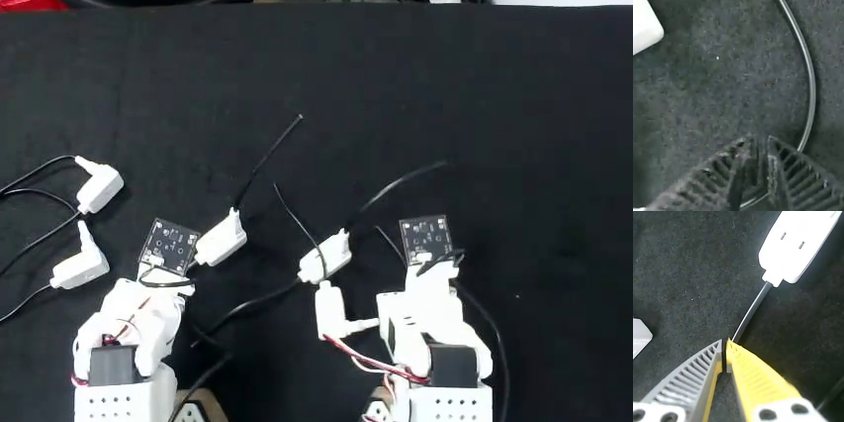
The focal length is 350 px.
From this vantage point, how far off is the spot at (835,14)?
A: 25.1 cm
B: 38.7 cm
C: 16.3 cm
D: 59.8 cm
C
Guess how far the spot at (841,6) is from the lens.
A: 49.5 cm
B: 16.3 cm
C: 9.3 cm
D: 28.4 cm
B
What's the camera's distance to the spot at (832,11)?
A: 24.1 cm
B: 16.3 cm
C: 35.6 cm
B
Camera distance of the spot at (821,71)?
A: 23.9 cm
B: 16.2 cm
B
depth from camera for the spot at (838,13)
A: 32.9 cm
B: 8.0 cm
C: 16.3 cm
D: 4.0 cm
C
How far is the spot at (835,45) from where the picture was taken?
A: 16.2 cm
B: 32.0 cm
A
